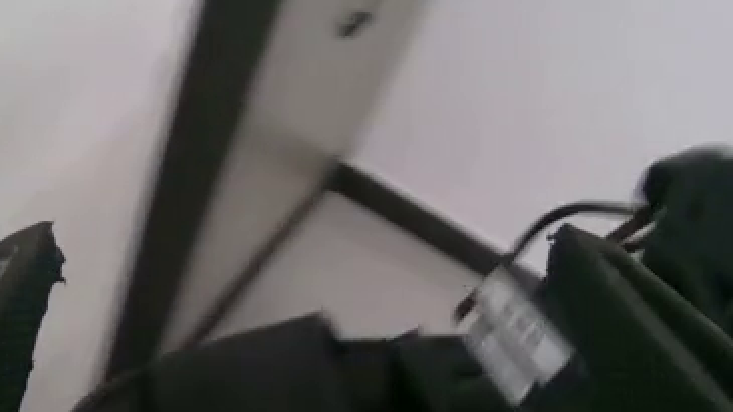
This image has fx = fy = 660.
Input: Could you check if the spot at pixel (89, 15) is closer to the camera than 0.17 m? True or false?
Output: false
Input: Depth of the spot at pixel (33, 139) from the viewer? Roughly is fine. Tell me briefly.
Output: Depth: 0.32 m.
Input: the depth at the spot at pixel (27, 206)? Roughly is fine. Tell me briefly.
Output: 0.33 m, roughly.
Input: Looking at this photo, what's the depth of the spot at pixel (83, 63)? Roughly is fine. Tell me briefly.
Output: That's 0.34 m.
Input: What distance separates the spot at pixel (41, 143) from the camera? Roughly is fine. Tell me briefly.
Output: 0.33 m, roughly.
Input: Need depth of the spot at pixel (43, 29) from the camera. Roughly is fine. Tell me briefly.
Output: Approximately 0.30 m.
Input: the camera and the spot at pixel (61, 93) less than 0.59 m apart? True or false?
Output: true
